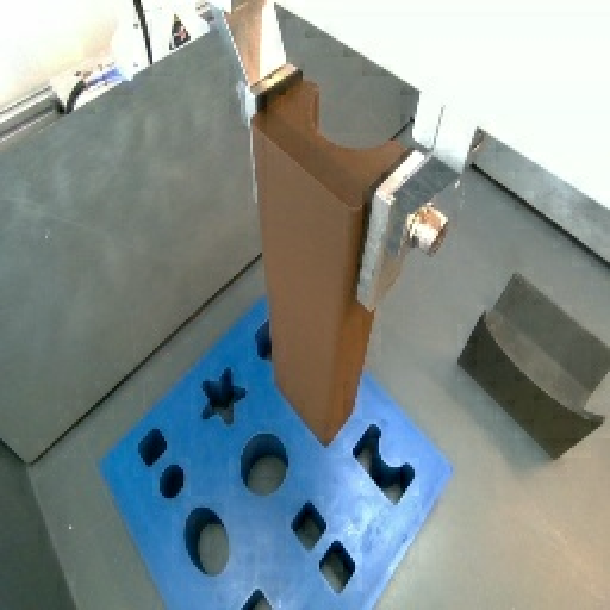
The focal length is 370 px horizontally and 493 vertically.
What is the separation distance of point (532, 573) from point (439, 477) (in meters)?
0.11

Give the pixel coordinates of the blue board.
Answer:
[277, 489]

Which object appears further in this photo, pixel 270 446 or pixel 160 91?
pixel 160 91

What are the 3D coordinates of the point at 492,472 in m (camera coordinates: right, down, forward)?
(0.196, 0.125, 0.373)

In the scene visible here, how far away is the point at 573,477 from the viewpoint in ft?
1.21

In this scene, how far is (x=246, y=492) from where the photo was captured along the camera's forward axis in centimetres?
32.2

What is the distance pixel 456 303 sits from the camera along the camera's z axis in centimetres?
46.4

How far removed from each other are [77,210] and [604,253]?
25.06 inches

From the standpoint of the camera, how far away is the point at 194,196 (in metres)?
0.45

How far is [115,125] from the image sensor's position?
1.288 feet

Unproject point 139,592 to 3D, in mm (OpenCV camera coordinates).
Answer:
(-143, 193, 334)

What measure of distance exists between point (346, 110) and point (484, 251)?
9.55 inches

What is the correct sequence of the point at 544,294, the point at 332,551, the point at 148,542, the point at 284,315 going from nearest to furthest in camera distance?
the point at 284,315, the point at 148,542, the point at 332,551, the point at 544,294

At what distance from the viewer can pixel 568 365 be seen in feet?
1.35

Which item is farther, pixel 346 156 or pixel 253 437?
pixel 253 437

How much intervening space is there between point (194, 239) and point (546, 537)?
0.44 m

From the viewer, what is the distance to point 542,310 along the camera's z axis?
42.4cm

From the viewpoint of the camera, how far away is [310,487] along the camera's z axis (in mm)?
323
